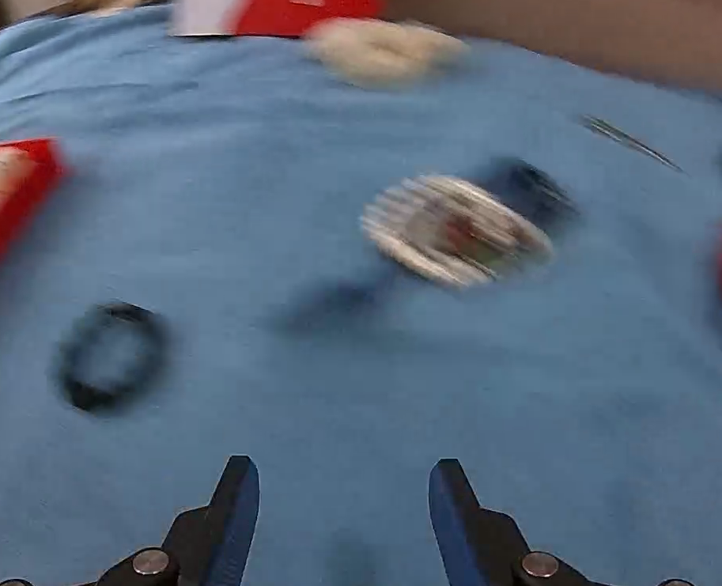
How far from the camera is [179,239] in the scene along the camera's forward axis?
0.847 ft

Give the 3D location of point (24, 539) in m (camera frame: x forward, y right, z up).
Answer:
(0.144, -0.137, -0.097)

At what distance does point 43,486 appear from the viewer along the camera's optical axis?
0.527 ft

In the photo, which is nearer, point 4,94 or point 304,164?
point 304,164

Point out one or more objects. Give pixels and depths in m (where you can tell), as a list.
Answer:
- thin pin [625, 138]: 0.326 m
- black hair tie [110, 355]
- round pearl brooch [454, 229]: 0.245 m
- cream scrunchie [387, 47]: 0.370 m

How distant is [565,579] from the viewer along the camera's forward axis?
0.067 meters

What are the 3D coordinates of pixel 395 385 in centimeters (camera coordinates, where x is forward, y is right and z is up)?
(19.8, 1.4, -3.8)

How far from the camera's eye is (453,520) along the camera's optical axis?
91 mm

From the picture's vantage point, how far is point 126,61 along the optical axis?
456 mm

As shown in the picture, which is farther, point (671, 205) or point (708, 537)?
point (671, 205)

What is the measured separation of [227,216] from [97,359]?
109 mm

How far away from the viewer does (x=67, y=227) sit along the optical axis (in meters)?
0.272

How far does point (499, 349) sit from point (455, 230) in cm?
6.8

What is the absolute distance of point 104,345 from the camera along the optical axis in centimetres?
21.2

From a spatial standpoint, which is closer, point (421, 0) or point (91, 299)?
point (91, 299)

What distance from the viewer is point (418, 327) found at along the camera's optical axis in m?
0.218

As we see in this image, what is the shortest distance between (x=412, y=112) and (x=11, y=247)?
0.971ft

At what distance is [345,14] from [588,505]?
0.466 m
